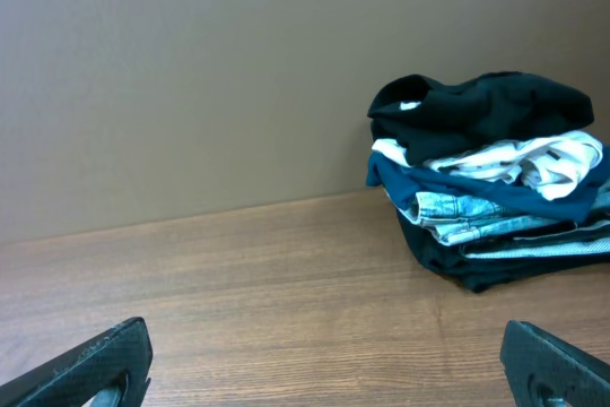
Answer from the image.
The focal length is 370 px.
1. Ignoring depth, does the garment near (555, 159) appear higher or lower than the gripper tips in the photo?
higher
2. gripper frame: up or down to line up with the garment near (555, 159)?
down
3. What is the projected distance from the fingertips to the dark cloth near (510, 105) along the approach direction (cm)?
32
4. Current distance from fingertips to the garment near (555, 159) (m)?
0.36
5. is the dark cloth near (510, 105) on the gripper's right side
yep
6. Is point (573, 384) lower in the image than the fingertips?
yep
